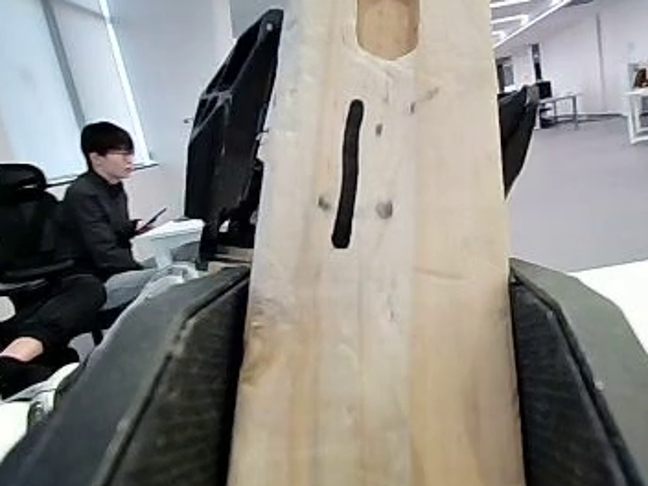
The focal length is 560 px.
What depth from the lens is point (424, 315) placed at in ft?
0.25

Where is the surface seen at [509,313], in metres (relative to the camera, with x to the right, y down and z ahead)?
(0.026, 0.010, 0.077)

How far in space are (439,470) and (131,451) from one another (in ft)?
0.13

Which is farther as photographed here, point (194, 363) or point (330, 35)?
point (330, 35)

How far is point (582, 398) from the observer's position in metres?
0.06

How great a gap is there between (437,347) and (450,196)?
2.2cm

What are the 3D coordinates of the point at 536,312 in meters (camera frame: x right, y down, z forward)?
(0.027, 0.009, 0.070)

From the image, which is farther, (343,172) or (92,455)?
(343,172)

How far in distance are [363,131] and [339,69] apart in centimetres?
1.3

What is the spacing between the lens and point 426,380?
75 millimetres

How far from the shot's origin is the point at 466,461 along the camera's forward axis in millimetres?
71

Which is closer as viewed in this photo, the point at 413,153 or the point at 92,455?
the point at 92,455

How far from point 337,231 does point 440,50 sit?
0.119 ft

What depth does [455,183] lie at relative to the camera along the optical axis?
0.08 m

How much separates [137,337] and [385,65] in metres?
0.06

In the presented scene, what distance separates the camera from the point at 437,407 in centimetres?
7.4

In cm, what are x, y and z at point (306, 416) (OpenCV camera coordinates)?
(-0.2, 2.3, 7.3)

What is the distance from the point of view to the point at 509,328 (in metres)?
0.08

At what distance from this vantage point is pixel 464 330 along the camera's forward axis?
0.248 feet

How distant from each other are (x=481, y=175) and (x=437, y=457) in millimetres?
41

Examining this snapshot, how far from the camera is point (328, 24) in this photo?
93mm
